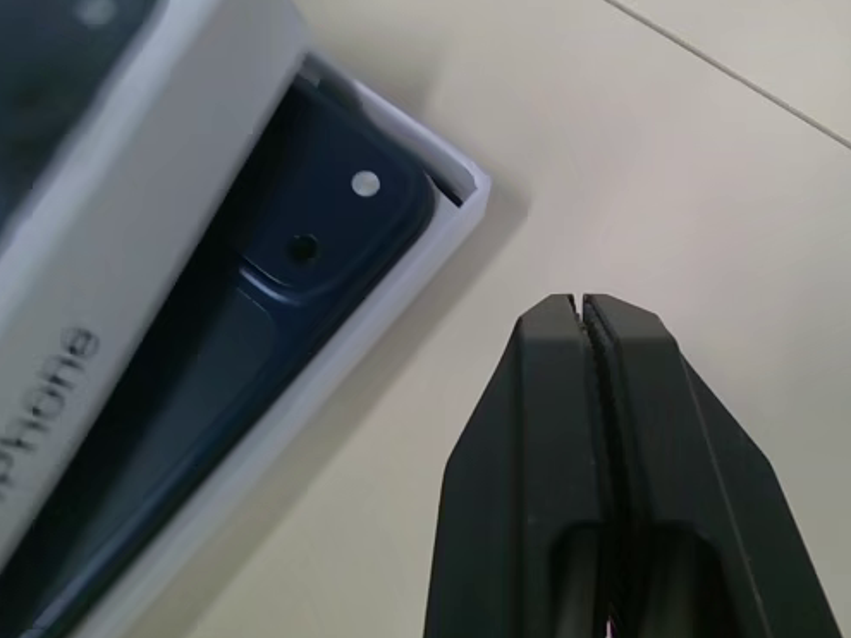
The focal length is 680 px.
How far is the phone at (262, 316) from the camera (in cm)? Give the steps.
Physical span ≈ 11.0 cm
Endpoints: (85, 613), (374, 129)
Apparent span = √((374 - 85)² + (613 - 129)²) = 564 px
Depth = focal length · physical span / apparent span = 680 · 11.0 / 564 = 13.3 cm
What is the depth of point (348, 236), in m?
0.145
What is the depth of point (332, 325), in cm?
14.1
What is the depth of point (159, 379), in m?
0.133
